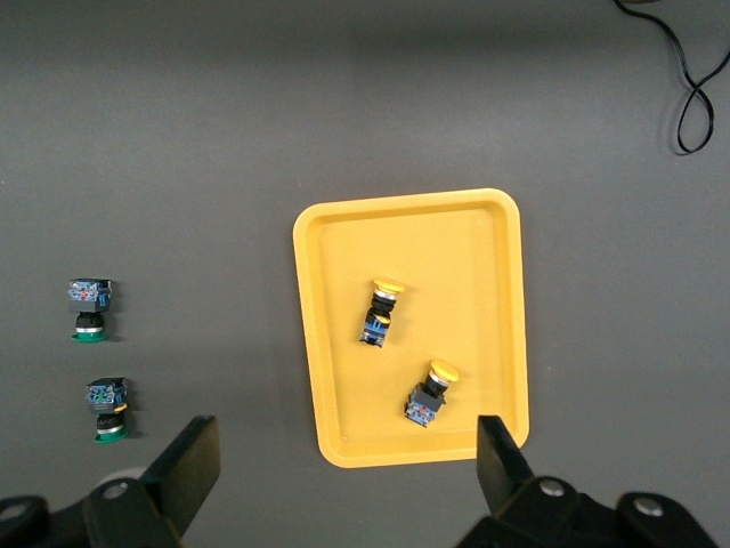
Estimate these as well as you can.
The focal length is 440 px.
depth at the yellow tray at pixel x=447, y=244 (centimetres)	54
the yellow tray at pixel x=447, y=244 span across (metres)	0.27
